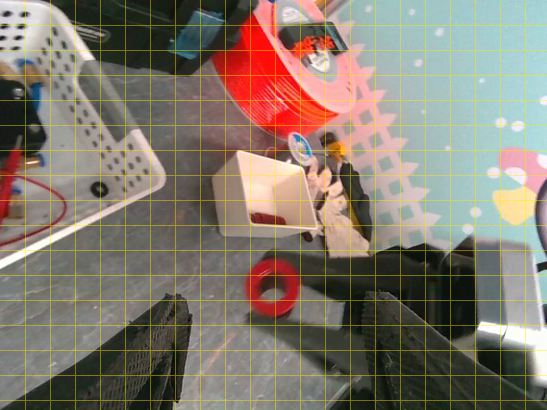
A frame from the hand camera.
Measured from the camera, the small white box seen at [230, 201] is 0.468 metres away.
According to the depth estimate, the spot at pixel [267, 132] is 0.655 metres from the camera.
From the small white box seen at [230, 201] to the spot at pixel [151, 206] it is 0.103 metres.
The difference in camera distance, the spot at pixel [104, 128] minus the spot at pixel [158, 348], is 0.283 metres.
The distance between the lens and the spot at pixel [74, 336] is 0.318 metres.
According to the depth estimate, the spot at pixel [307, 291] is 0.590 metres from the camera.
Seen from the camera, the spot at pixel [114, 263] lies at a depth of 0.368 metres.
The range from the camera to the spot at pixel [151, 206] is 0.423 metres.
